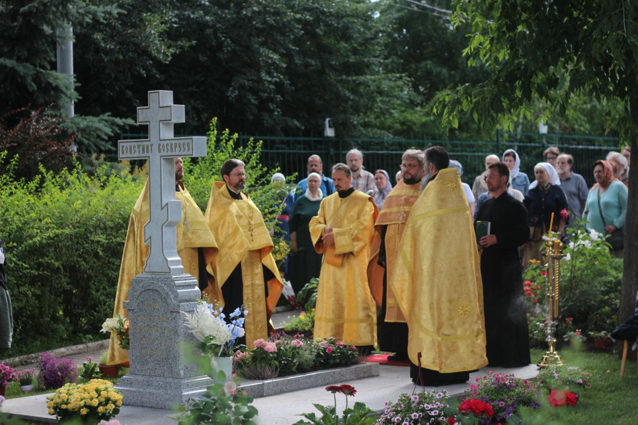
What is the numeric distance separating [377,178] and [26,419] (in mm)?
7874

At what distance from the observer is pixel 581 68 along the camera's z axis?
29.7 ft

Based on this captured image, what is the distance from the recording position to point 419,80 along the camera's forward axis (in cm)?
3619

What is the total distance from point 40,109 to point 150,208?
22.7 feet

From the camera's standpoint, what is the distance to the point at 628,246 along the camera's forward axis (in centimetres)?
977

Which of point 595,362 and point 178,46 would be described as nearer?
point 595,362

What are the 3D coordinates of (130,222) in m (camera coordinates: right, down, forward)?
(-1.84, 0.10, 9.16)

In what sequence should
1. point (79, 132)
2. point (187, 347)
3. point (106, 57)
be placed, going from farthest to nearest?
point (106, 57)
point (79, 132)
point (187, 347)

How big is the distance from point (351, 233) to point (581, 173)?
17169mm

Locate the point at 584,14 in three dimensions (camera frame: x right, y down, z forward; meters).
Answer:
(2.61, -1.94, 9.21)

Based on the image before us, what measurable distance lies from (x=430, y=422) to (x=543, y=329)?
480 cm

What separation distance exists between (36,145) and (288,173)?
19.8 feet

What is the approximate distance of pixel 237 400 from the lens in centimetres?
367

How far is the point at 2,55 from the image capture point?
14320mm

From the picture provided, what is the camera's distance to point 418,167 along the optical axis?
30.7 ft

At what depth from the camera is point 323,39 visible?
84.5ft

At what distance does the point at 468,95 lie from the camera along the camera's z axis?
9484mm

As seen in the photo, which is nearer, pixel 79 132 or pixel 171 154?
pixel 171 154

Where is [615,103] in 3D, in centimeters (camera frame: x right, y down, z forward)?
(316, -116, 999)

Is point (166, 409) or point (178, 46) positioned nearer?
point (166, 409)

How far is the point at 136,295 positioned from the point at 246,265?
97.9 inches

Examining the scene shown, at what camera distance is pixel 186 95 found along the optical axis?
22656mm

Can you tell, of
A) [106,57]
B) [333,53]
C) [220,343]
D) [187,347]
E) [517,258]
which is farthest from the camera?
[333,53]
